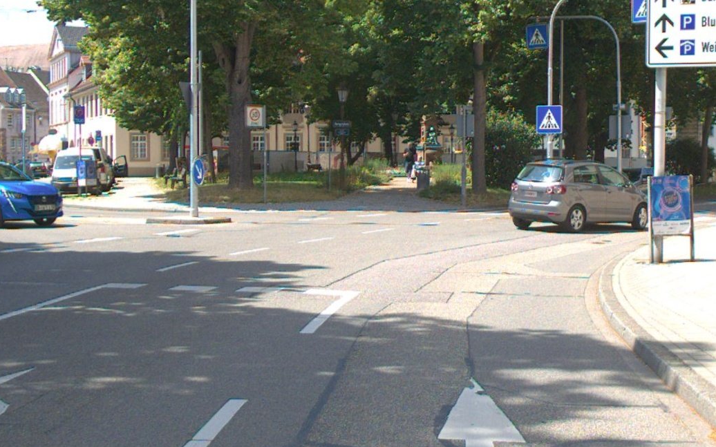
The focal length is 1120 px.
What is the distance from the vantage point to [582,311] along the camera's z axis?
1185 centimetres

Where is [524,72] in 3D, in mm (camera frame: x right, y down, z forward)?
(7119, -6161, 47198)

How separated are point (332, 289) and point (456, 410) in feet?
21.8

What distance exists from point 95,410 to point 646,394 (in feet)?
11.9

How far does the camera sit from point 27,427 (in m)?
6.74

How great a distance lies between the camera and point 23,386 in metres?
7.87

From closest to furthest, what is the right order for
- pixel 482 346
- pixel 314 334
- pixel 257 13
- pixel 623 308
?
pixel 482 346, pixel 314 334, pixel 623 308, pixel 257 13

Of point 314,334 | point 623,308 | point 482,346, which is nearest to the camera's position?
point 482,346

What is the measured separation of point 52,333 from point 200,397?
3.30 meters

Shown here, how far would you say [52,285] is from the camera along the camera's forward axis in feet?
46.9

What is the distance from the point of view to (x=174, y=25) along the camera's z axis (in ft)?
126

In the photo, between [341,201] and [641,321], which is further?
[341,201]

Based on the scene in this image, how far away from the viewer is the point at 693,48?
640 inches

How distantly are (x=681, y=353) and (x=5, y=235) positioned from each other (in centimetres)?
1746

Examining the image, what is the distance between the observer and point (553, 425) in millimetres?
6670

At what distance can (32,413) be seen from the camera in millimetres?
7111

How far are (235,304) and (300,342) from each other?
9.06ft

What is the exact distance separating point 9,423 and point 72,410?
0.46m

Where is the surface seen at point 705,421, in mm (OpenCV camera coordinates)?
(2105, 1148, 6696)

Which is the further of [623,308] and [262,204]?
[262,204]

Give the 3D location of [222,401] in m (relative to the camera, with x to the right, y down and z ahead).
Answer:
(-0.88, 1.11, 7.45)

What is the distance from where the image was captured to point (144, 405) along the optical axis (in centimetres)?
735

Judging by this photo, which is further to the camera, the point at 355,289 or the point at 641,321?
the point at 355,289
